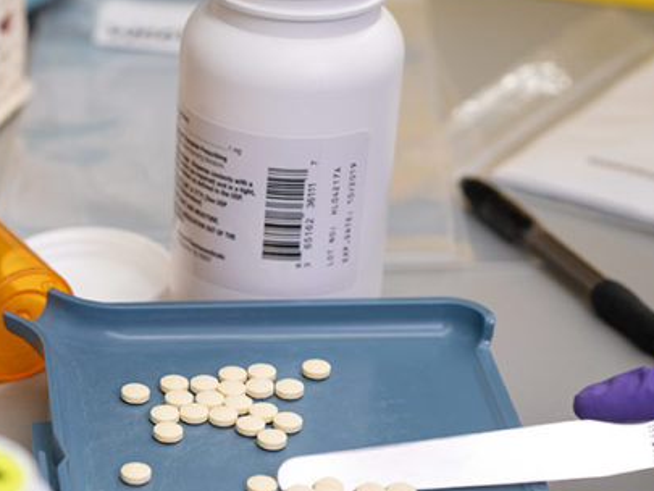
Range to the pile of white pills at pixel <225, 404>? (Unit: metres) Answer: 0.628 metres
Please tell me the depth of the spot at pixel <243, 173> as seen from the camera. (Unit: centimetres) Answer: 64.4 centimetres
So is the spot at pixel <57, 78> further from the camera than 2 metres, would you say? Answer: no
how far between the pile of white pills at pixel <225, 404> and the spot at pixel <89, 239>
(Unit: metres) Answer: 0.123 metres
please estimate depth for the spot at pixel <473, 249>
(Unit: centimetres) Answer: 75.5 centimetres
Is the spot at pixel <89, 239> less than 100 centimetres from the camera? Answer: yes
